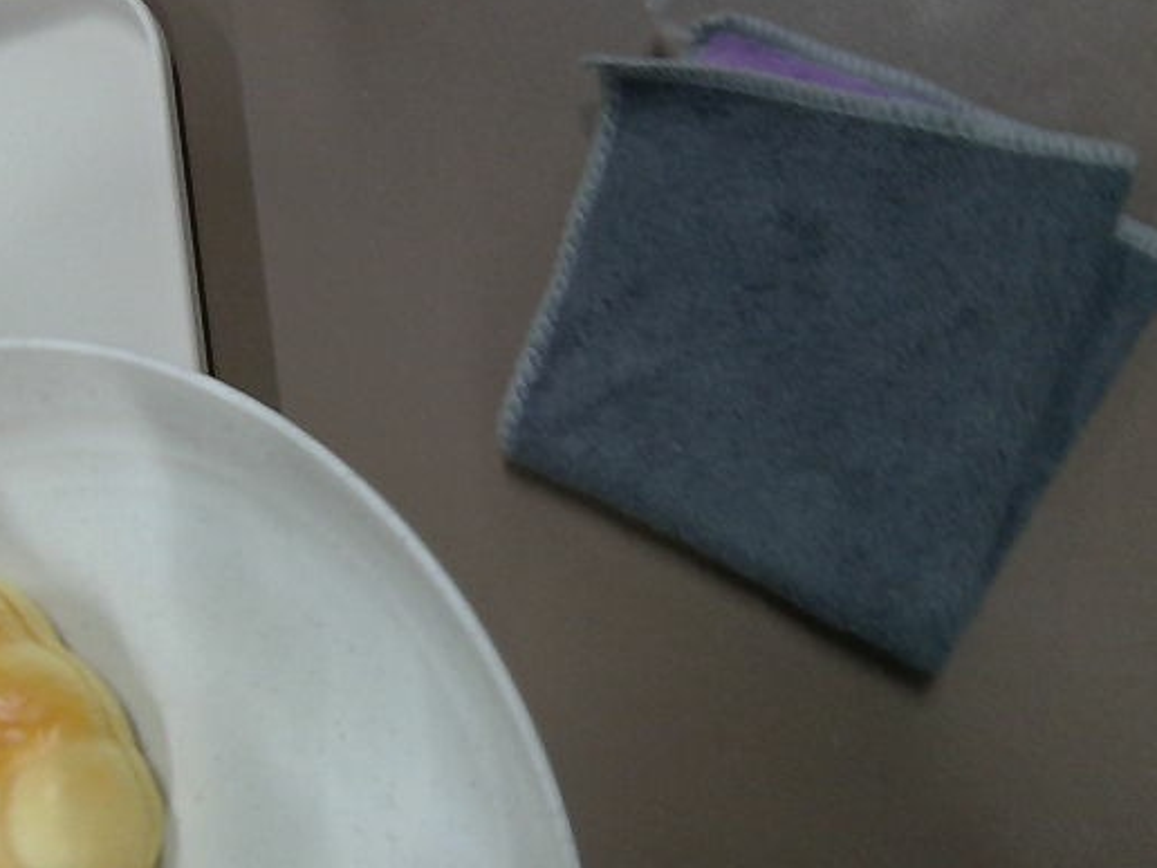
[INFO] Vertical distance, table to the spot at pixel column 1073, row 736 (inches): 0.0
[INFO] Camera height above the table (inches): 10.9
